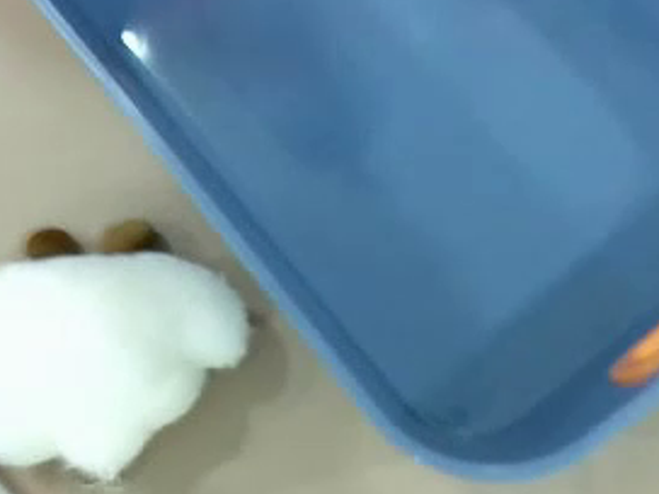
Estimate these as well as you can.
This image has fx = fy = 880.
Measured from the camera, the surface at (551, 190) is 30.3 cm away.
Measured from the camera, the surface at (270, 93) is 31.8 cm away.
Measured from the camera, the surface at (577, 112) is 30.7 cm away.
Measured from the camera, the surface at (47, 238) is 31.2 cm away.
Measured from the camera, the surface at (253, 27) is 32.4 cm away.
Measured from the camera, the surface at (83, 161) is 32.7 cm away.
